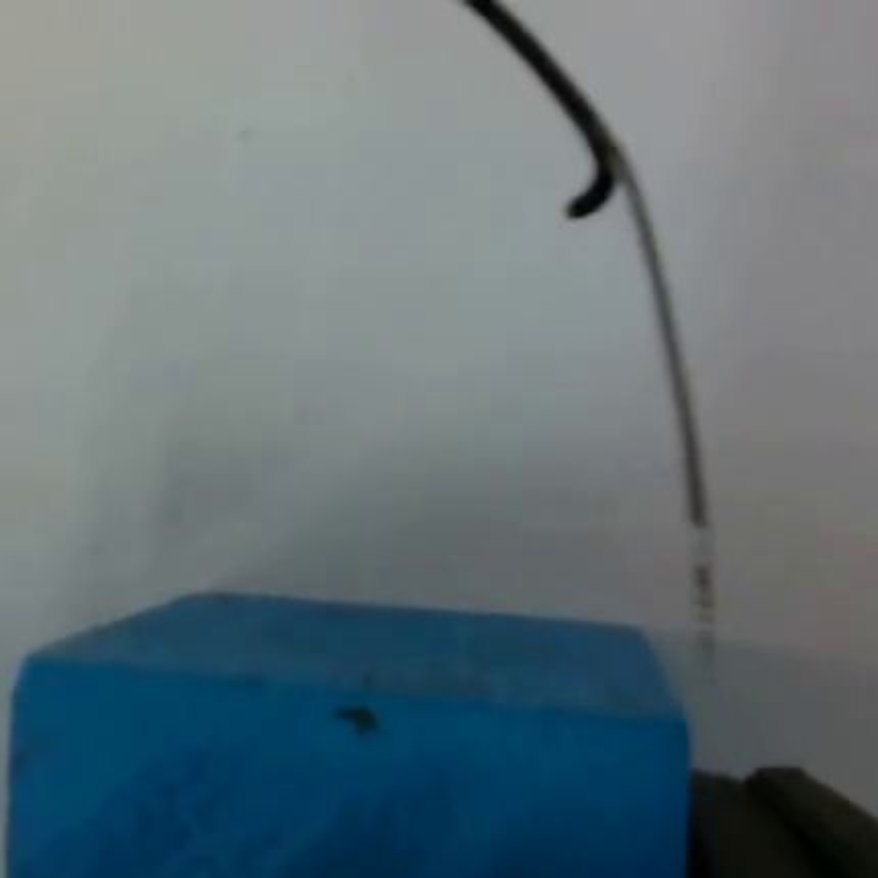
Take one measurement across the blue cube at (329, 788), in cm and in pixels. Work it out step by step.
True size ~ 5.0 cm
Endpoints: (9, 788), (689, 788)
Size in pixels = 689 - 9 = 680 px
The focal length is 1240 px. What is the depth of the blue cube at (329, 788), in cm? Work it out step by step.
Distance = focal length * true size / size in pixels = 1240 * 5.0 / 680 = 9.1 cm
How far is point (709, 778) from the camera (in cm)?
11.6
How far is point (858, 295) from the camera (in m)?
0.128
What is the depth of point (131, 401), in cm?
14.5
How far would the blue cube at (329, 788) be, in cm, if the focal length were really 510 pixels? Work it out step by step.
Distance = focal length * true size / size in pixels = 510 * 5.0 / 680 = 3.8 cm
